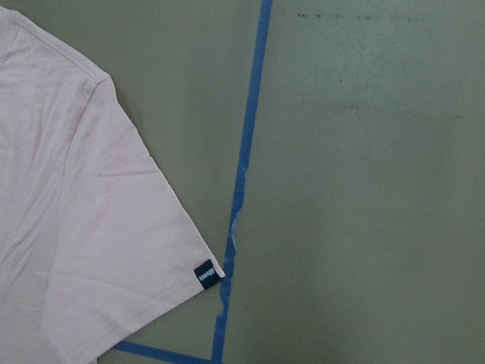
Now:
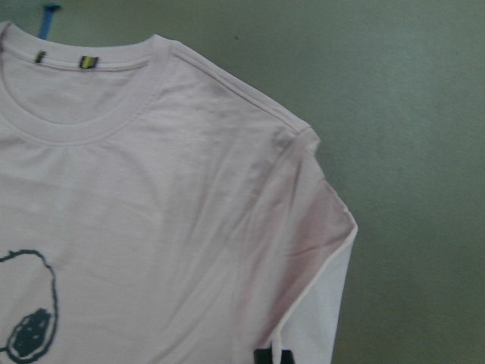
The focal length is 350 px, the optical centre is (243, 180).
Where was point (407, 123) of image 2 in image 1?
[175, 71]
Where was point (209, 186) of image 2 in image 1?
[42, 127]
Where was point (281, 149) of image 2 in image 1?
[89, 96]
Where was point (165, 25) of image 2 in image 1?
out of view
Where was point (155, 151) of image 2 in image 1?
[5, 102]
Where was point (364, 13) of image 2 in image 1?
out of view
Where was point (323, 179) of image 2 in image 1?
[117, 117]
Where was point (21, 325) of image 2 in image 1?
out of view
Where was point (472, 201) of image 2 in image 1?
[212, 127]
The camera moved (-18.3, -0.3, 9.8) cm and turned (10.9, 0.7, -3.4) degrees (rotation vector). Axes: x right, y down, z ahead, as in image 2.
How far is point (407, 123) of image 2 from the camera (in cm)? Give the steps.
In image 1: (175, 71)
Lens distortion: small
With the camera's turn undone = (175, 71) rotated by (-10.9, -0.7, 3.4) degrees = (178, 137)
Parallax in x = 178 - 407 = -229 px
Pixels from centre = 178 - 243 = -65 px
Depth = (focal length * move right - pixels from centre * move ahead) / parallax = (350 * (-18.3) - (-65) * 9.8) / (-229) = (-6405 - (-637)) / (-229) = -5768 / (-229) = 25.2 cm
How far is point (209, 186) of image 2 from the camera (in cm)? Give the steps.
In image 1: (42, 127)
Lens distortion: small
With the camera's turn undone = (42, 127) rotated by (-10.9, -0.7, 3.4) degrees = (41, 182)
Parallax in x = 41 - 209 = -168 px
Pixels from centre = 41 - 243 = -202 px
Depth = (focal length * move right - pixels from centre * move ahead) / parallax = (350 * (-18.3) - (-202) * 9.8) / (-168) = (-6405 - (-1979.6)) / (-168) = -4425.4 / (-168) = 26.3 cm
